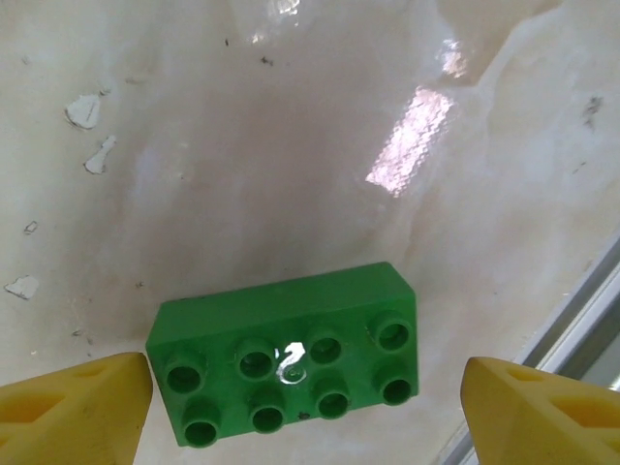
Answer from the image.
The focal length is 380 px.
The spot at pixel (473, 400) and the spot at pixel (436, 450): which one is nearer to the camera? the spot at pixel (473, 400)
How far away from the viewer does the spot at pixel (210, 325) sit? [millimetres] roughly 88 mm
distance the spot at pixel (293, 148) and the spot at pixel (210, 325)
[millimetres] roughly 46 mm
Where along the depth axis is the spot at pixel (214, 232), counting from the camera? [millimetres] roughly 97 mm
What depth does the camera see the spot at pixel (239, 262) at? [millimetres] roughly 100 mm
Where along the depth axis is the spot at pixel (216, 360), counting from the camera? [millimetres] roughly 87 mm
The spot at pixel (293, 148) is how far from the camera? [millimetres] roughly 93 mm
